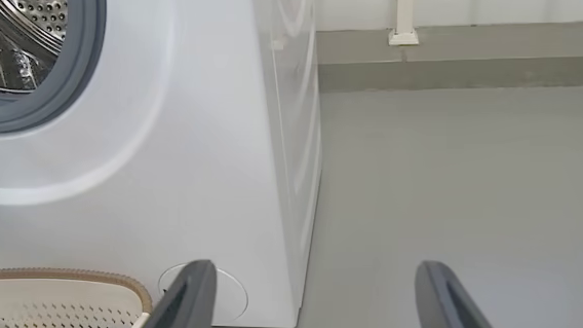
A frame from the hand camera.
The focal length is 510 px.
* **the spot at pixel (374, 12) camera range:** 130 centimeters
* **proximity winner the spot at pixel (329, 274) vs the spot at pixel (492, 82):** the spot at pixel (329, 274)
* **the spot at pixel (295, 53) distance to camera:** 61 centimeters
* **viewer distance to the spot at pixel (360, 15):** 131 centimeters
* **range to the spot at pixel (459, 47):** 125 centimeters
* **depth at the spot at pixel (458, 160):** 95 centimeters
